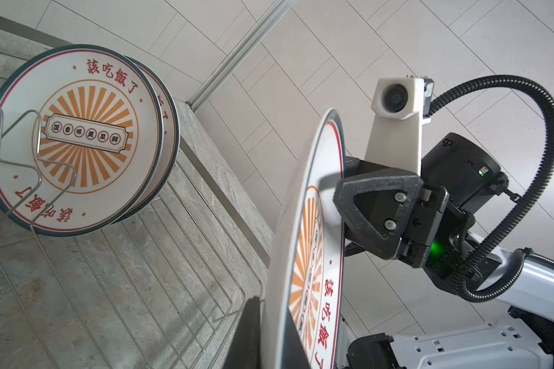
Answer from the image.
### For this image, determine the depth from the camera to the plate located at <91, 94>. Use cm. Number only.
26.3

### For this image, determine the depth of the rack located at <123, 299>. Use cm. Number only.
28.7

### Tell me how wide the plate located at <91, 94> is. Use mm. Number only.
162

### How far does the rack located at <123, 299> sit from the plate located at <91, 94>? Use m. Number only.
0.217

